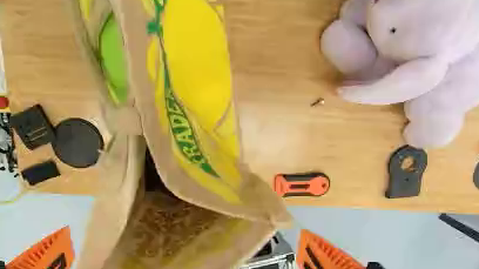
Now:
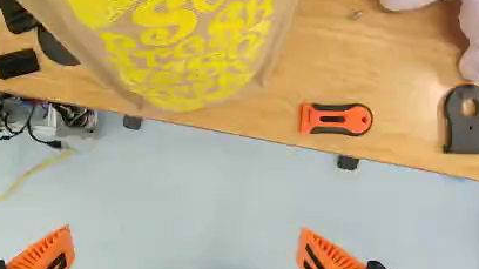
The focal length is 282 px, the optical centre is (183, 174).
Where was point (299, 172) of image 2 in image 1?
hidden
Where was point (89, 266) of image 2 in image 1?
hidden
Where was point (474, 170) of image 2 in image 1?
[410, 206]
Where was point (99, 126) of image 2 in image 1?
hidden
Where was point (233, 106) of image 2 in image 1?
hidden
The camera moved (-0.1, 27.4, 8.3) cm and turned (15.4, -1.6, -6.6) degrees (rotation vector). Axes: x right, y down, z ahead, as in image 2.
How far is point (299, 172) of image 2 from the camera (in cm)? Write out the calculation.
Same point in image 1: hidden, so can't triangulate
Depth: about 114.6 cm
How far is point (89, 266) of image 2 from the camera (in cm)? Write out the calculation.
Same point in image 1: hidden, so can't triangulate
Depth: about 117.7 cm
